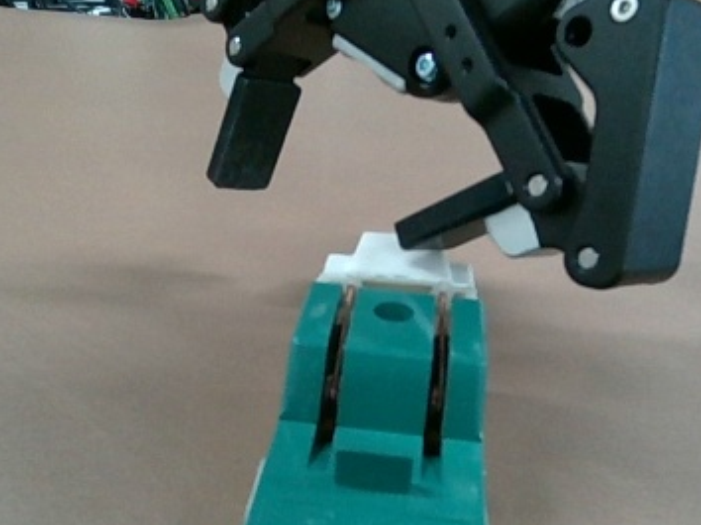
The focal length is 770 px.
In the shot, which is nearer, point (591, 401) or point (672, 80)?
point (672, 80)

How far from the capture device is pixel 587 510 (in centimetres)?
18.4

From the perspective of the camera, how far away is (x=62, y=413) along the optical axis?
0.206 m

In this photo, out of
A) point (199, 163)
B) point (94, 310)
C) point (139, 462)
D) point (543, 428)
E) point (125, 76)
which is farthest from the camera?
point (125, 76)

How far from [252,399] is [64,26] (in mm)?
523

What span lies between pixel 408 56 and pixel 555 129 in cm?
4.1

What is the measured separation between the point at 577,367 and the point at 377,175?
0.171m

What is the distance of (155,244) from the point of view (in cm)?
29.9

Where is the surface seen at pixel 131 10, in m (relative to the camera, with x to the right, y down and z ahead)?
(-0.207, -0.237, 0.752)

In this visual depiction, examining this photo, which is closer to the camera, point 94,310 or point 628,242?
point 628,242

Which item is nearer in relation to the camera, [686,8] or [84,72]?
[686,8]

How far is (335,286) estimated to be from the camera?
179 mm

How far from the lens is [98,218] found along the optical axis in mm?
317

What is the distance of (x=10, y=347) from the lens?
0.758 ft

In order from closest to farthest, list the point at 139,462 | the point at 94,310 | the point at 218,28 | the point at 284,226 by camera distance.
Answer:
1. the point at 139,462
2. the point at 94,310
3. the point at 284,226
4. the point at 218,28

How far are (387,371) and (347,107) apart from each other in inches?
13.93

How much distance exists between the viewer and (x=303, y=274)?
0.935ft

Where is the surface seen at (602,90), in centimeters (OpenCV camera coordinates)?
(5.1, -3.5, 15.5)

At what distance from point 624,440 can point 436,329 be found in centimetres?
7.9

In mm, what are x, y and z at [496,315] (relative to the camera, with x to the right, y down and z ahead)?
(51, 19, 266)

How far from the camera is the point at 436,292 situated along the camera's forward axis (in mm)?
184

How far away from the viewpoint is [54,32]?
617 mm

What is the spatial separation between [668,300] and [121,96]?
0.339m
